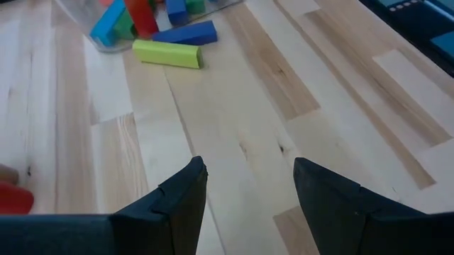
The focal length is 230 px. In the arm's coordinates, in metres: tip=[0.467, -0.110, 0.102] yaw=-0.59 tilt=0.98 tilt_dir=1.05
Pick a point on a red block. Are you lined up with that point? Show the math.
Red block: at (149, 25)
Where the gripper would land, going straight down: (254, 219)
Offset right in the image ≈ -0.112 m
Offset up in the image ≈ 0.220 m
Image right, in the arm's axes = (cos(yaw), sin(yaw)) = (cos(-0.59), sin(-0.59)) = (0.831, -0.556)
Image up, in the arm's axes = (-sin(yaw), cos(yaw)) = (0.556, 0.831)
Move = offset right * image right + offset up * image up = -0.112 * (0.831, -0.556) + 0.220 * (0.556, 0.831) = (0.029, 0.245) m
New position = tip + move = (0.467, -0.110) + (0.029, 0.245) = (0.496, 0.135) m
Distance to move = sqrt(0.029^2 + 0.245^2) = 0.247 m
Lined up (within 0.02 m)? 0.247 >= 0.02, so no
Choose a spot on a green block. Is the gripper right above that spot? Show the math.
Green block: at (123, 28)
Where the gripper would land, going straight down: (254, 219)
Offset right in the image ≈ -0.145 m
Offset up in the image ≈ 0.219 m
Image right, in the arm's axes = (cos(yaw), sin(yaw)) = (cos(-0.59), sin(-0.59)) = (0.831, -0.556)
Image up, in the arm's axes = (-sin(yaw), cos(yaw)) = (0.556, 0.831)
Move = offset right * image right + offset up * image up = -0.145 * (0.831, -0.556) + 0.219 * (0.556, 0.831) = (0.001, 0.263) m
New position = tip + move = (0.467, -0.110) + (0.001, 0.263) = (0.468, 0.153) m
Distance to move = sqrt(0.001^2 + 0.263^2) = 0.263 m
Lined up (within 0.02 m)? 0.263 >= 0.02, so no
